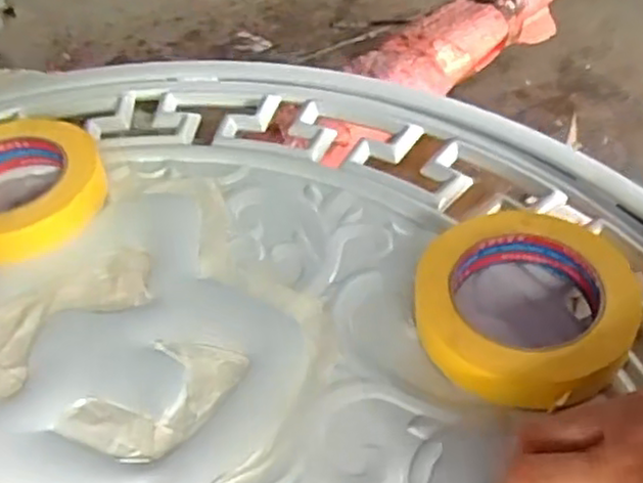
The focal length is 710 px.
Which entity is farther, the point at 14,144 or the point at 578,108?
the point at 578,108

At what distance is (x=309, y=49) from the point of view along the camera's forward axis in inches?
91.42

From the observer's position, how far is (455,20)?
0.83 meters

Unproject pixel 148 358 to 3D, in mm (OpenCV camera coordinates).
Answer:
(-96, 65, 398)

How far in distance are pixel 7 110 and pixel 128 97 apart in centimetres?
9.9

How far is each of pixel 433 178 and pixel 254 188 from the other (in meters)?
0.12

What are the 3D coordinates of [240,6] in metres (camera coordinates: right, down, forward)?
(-0.279, -0.811, 2.467)

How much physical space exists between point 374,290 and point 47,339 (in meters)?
0.19

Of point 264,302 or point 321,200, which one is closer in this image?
point 264,302

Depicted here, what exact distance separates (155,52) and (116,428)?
2282 millimetres

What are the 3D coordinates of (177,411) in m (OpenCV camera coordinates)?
(-0.075, 0.089, 0.374)

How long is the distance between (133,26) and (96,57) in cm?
20.3

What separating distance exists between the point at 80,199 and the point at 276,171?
132 mm

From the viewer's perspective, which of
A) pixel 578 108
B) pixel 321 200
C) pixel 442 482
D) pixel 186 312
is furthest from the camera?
pixel 578 108

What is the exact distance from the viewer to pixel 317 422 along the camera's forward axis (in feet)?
1.19

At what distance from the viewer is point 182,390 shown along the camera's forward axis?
1.257 feet

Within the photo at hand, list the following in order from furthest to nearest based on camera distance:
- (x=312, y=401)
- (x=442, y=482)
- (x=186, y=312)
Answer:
1. (x=186, y=312)
2. (x=312, y=401)
3. (x=442, y=482)

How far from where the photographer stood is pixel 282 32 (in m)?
2.37

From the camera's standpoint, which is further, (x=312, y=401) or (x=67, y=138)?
(x=67, y=138)

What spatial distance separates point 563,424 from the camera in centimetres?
29.7

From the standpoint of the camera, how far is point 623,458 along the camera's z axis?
10.78 inches

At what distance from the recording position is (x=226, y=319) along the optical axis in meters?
0.41

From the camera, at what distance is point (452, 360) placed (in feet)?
1.17
